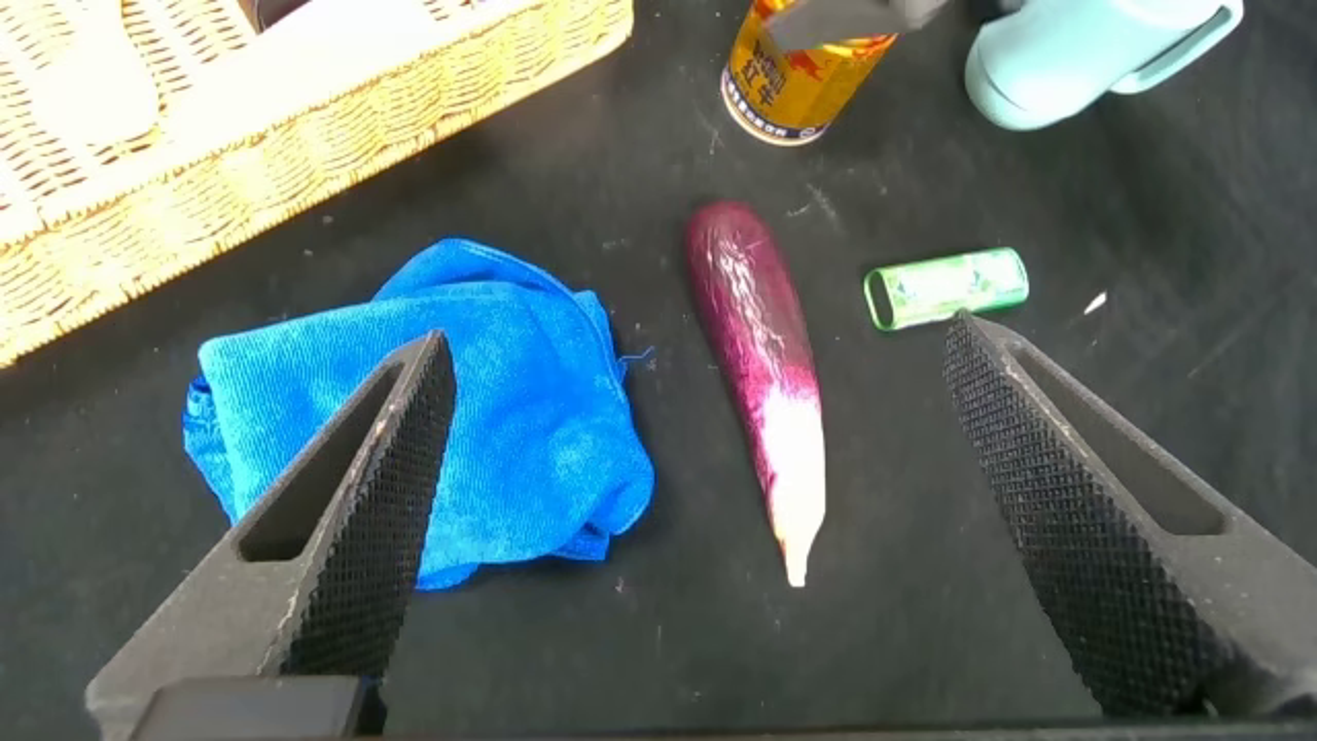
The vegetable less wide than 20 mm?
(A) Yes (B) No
B
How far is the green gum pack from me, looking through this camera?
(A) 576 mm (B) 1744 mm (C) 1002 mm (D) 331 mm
D
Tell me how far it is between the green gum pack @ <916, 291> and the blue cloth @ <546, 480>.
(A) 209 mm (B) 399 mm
A
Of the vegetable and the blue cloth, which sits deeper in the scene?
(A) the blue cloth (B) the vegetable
B
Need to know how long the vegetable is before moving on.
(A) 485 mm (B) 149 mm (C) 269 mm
B
